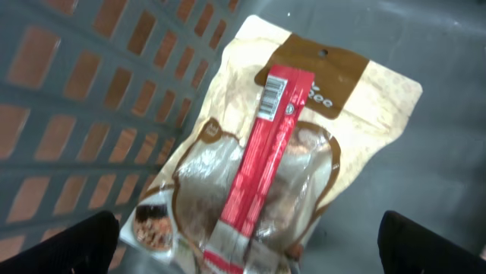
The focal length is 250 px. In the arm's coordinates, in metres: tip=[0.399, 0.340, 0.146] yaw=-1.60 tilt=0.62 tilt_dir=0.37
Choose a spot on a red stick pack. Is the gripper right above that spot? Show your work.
Red stick pack: at (262, 167)
Spot straight below the gripper: (275, 197)
Error right in the picture ≈ -0.009 m
Error up in the picture ≈ 0.022 m
Picture right, in the arm's axes = (cos(yaw), sin(yaw)) = (cos(-1.60), sin(-1.60)) = (-0.029, -1.000)
Picture up, in the arm's axes = (-sin(yaw), cos(yaw)) = (1.000, -0.029)
Move = error right × picture right + error up × picture up = -0.009 × (-0.029, -1.000) + 0.022 × (1.000, -0.029) = (0.022, 0.008) m
New position = tip + move = (0.399, 0.340) + (0.022, 0.008) = (0.421, 0.348) m
Distance to move = √(0.022² + 0.008²) = 0.023 m
Lined up (within 0.02 m)? 0.023 ≥ 0.02, so no
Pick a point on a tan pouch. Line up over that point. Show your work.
Tan pouch: at (206, 175)
Spot straight below the gripper: (275, 197)
Error right in the picture ≈ -0.059 m
Error up in the picture ≈ 0.014 m
Picture right, in the arm's axes = (cos(yaw), sin(yaw)) = (cos(-1.60), sin(-1.60)) = (-0.029, -1.000)
Picture up, in the arm's axes = (-sin(yaw), cos(yaw)) = (1.000, -0.029)
Move = error right × picture right + error up × picture up = -0.059 × (-0.029, -1.000) + 0.014 × (1.000, -0.029) = (0.016, 0.059) m
New position = tip + move = (0.399, 0.340) + (0.016, 0.059) = (0.415, 0.399) m
Distance to move = √(0.016² + 0.059²) = 0.061 m
Lined up to begin with (within 0.02 m)? 0.061 ≥ 0.02, so no
